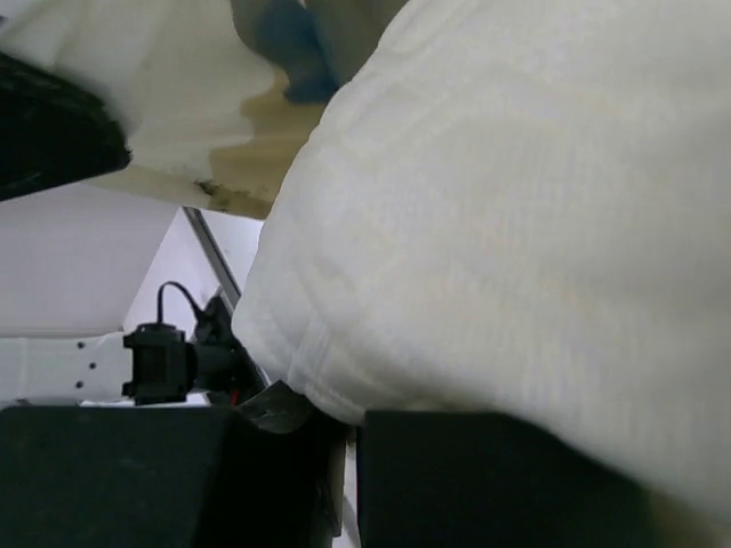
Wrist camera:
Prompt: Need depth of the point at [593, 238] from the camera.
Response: Somewhere near 2.3 in.

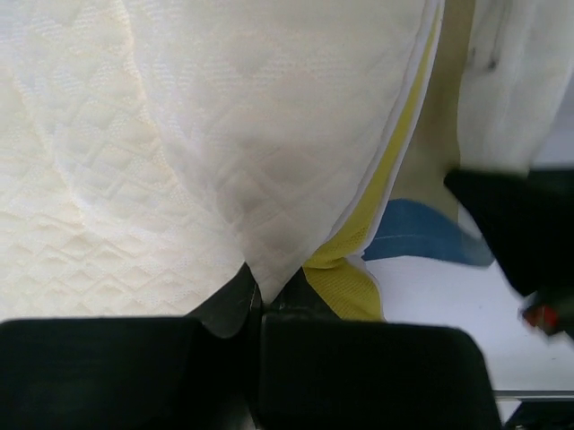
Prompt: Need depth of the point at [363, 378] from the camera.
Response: Somewhere near 1.2 in.

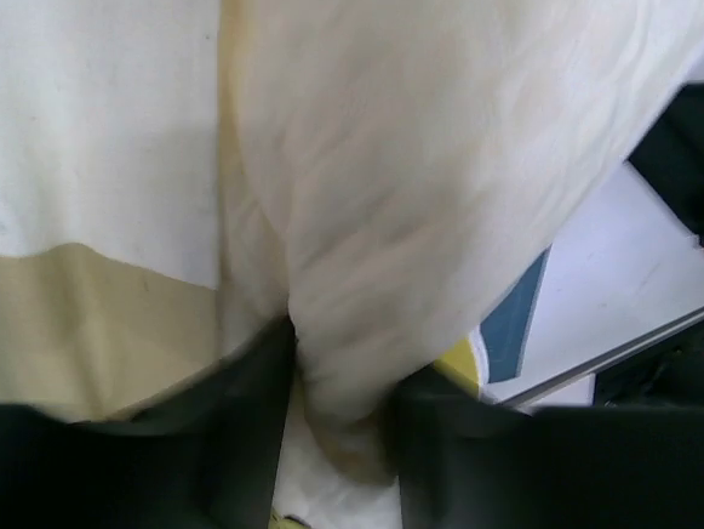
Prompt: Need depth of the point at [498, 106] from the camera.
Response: Somewhere near 4.2 in.

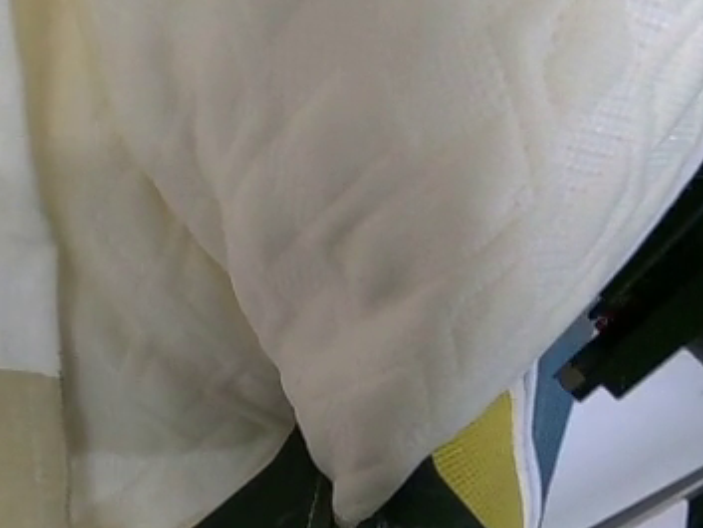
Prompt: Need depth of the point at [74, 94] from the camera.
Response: Somewhere near 7.1 in.

